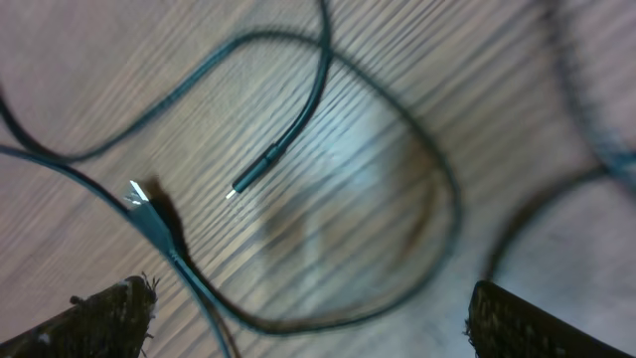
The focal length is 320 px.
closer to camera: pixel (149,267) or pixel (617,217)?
Pixel (617,217).
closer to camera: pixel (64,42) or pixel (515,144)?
Pixel (515,144).
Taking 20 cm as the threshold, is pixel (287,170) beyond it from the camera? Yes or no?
No.
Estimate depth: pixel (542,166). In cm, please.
13.9 cm.
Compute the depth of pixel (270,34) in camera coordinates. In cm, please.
15.8 cm.
